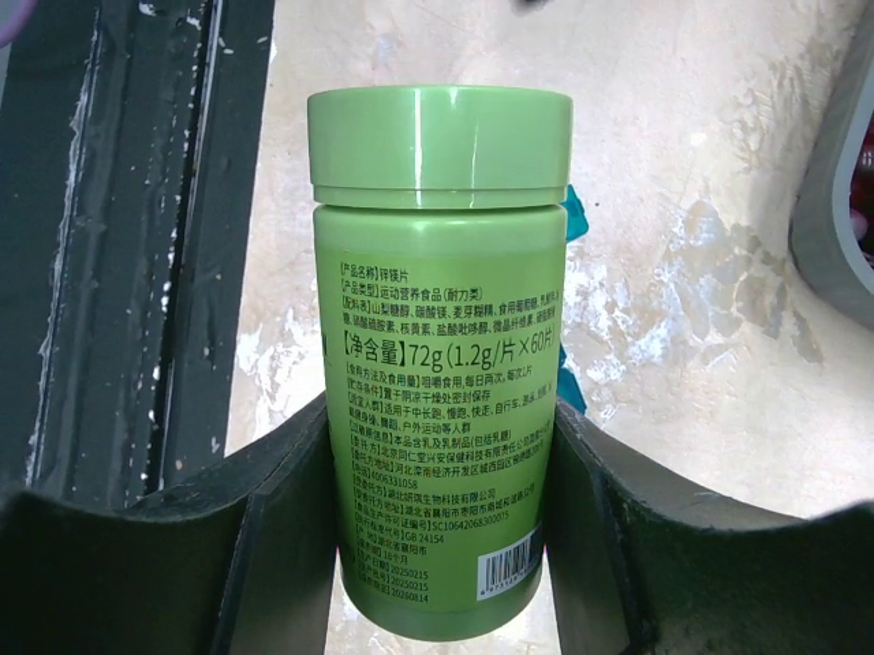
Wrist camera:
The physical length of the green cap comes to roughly 2in.
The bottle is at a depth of 3in.
